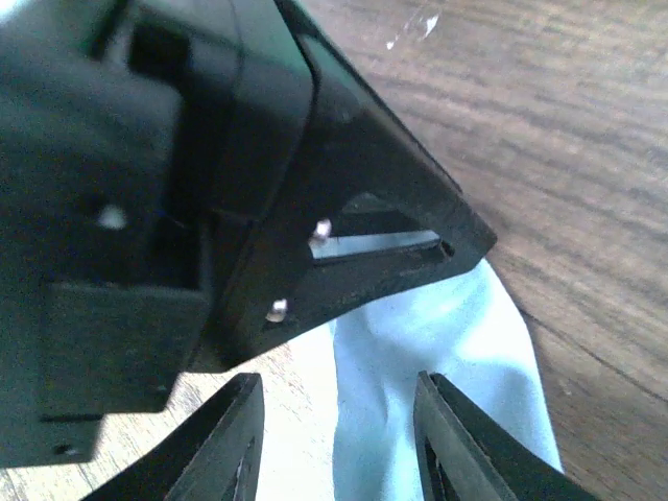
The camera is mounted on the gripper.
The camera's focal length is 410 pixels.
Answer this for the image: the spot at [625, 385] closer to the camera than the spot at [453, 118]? yes
